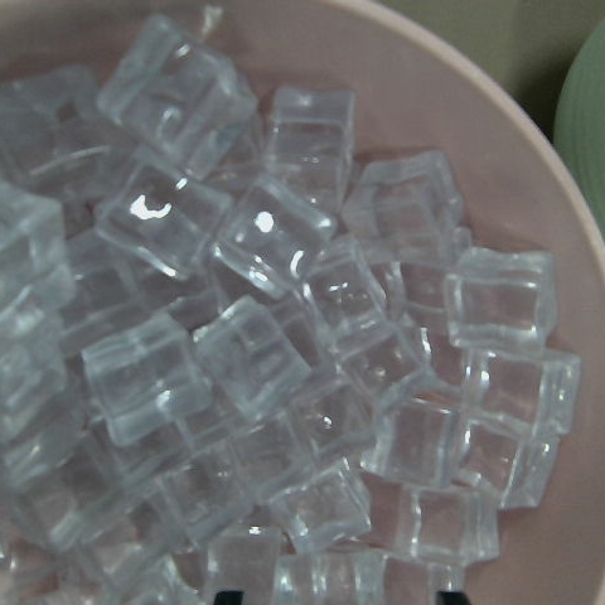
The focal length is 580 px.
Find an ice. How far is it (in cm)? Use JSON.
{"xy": [175, 93], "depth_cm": 12.3}
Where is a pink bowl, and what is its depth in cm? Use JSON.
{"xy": [424, 97], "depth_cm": 14.1}
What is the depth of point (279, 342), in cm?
15.7
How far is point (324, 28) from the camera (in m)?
0.127
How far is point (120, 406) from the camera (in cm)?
14.0
